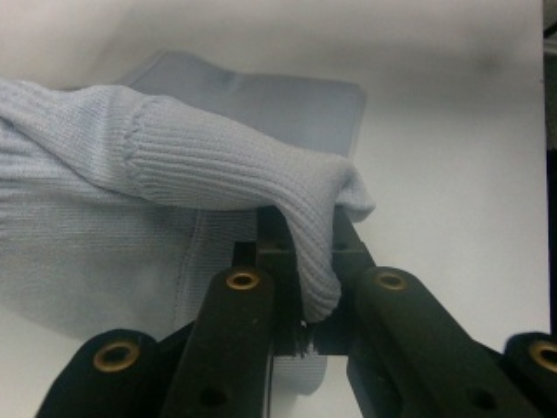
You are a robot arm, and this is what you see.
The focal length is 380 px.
Is there a ribbed cuff in view? -> Yes.
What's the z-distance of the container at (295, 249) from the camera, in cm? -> Container not found.
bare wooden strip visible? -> No.
Where in the image can you see a sleeve? -> (80, 136)
